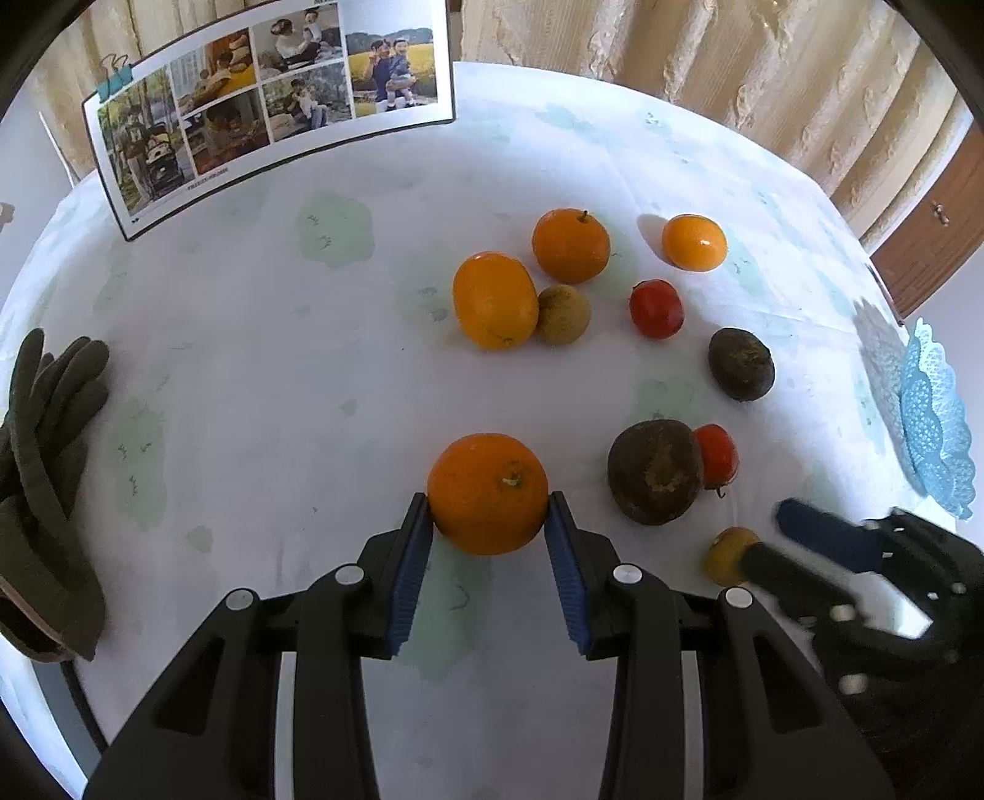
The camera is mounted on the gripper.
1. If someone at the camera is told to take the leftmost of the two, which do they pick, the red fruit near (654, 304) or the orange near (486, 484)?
The orange.
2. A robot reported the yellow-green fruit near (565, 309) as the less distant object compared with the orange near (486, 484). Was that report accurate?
No.
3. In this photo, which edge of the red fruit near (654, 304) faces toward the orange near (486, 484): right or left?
Left.
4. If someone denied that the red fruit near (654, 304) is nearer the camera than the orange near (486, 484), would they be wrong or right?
Right.
